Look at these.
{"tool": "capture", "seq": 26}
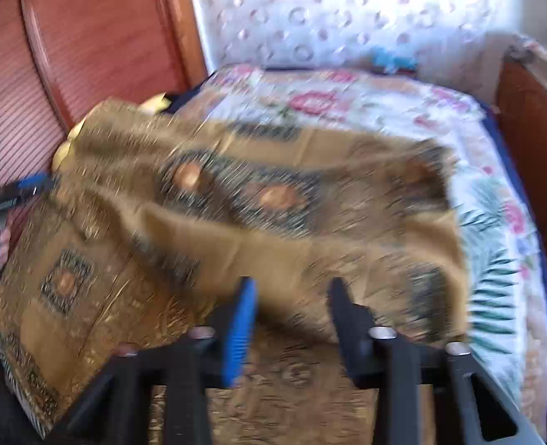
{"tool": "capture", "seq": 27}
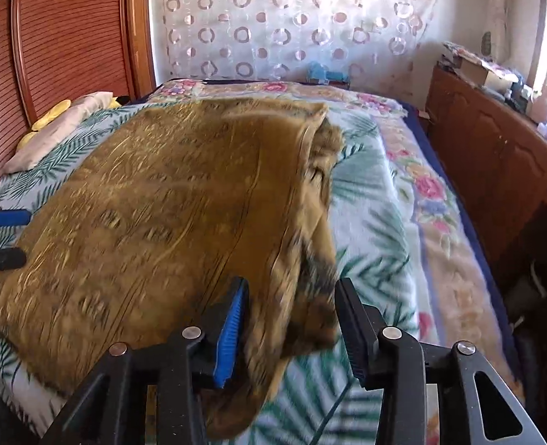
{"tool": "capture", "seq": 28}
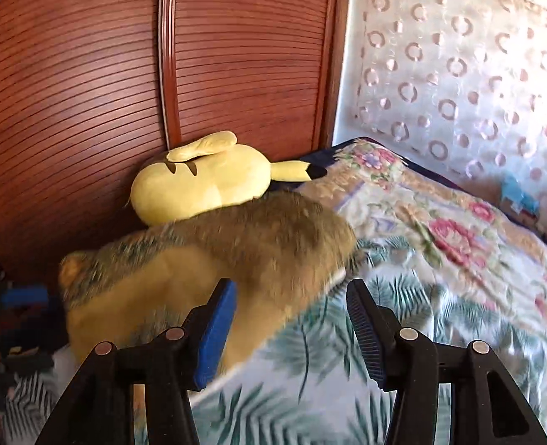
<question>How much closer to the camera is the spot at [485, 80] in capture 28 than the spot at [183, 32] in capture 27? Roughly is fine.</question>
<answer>638mm</answer>
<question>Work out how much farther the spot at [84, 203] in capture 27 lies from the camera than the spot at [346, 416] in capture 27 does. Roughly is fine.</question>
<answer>86mm</answer>
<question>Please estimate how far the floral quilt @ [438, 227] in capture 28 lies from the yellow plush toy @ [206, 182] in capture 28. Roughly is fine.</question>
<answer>815mm</answer>
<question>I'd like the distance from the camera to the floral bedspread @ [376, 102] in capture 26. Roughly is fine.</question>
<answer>974mm</answer>
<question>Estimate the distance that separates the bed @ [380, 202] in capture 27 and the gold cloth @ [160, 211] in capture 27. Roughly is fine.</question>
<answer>178mm</answer>
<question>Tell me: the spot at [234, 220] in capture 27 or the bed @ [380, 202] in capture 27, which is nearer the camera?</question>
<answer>the spot at [234, 220] in capture 27</answer>
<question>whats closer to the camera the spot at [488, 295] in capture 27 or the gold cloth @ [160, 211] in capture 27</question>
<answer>the gold cloth @ [160, 211] in capture 27</answer>
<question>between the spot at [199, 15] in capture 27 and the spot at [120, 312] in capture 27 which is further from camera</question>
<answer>the spot at [199, 15] in capture 27</answer>
